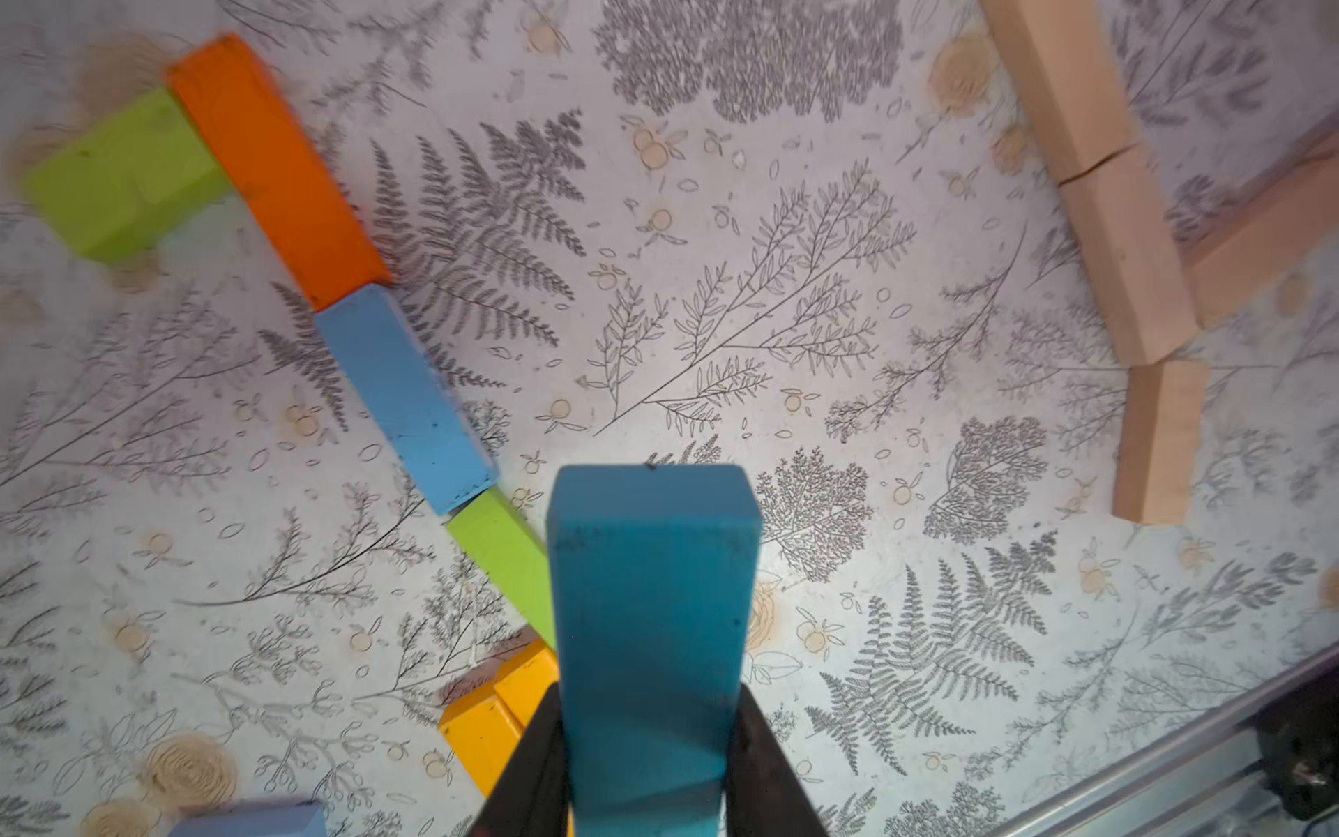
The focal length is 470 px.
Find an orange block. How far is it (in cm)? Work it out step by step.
Pixel: (225, 88)
Endpoints: (244, 198), (316, 152)
Span in pixels = √((316 - 244)² + (198 - 152)²) = 85 px
Physical span ≈ 3.1 cm
Depth = focal length × physical span / span in pixels = 470 × 3.1 / 85 = 17.1 cm
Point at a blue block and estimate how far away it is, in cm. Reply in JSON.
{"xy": [653, 533], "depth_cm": 6.3}
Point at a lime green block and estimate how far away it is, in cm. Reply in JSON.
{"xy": [137, 176], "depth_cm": 16.8}
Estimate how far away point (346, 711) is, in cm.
21.4
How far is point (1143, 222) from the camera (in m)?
0.215
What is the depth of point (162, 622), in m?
0.201
